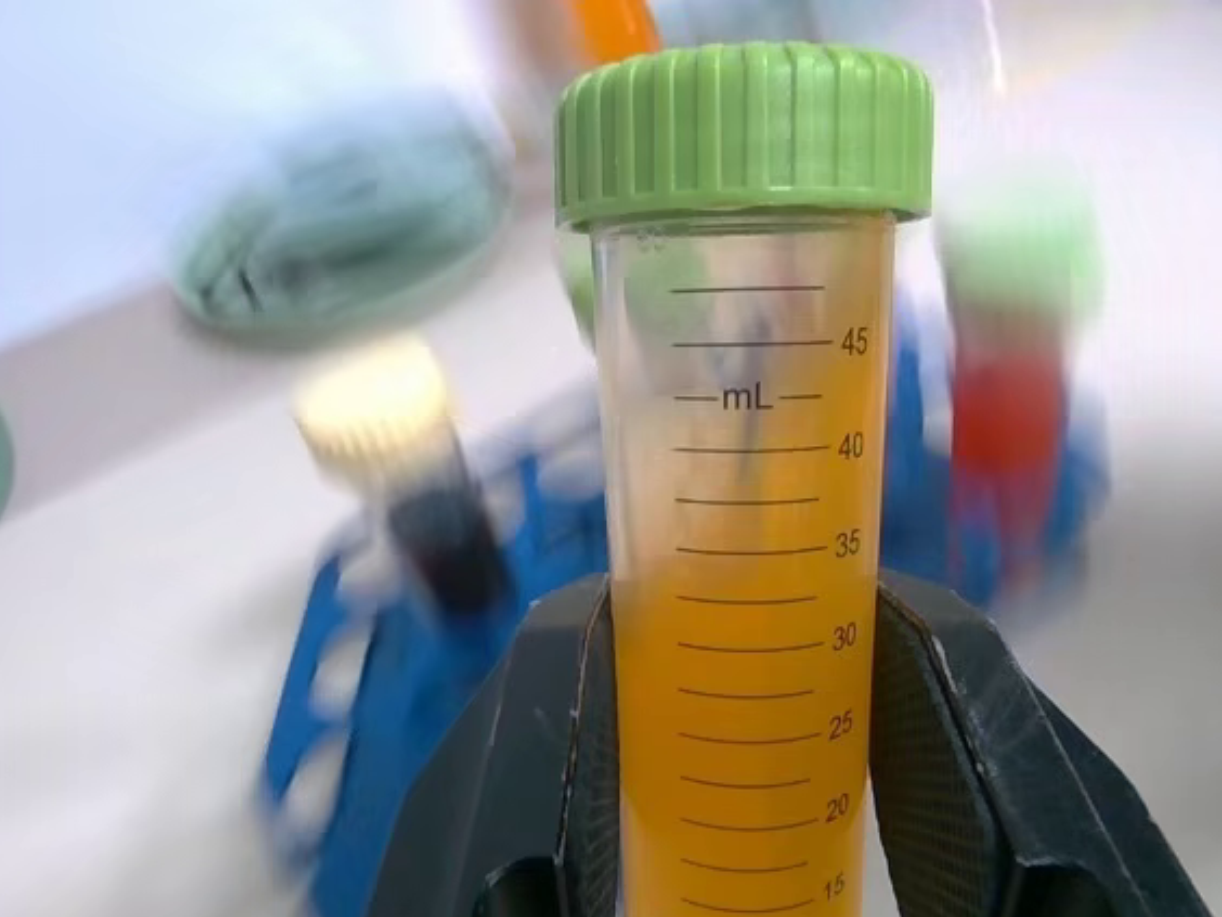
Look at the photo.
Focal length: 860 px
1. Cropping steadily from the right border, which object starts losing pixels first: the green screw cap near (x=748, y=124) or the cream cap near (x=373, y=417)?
the green screw cap
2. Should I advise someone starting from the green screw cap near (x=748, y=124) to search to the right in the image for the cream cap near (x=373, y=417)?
no
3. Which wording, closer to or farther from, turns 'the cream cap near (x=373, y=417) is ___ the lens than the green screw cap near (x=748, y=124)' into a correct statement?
farther from
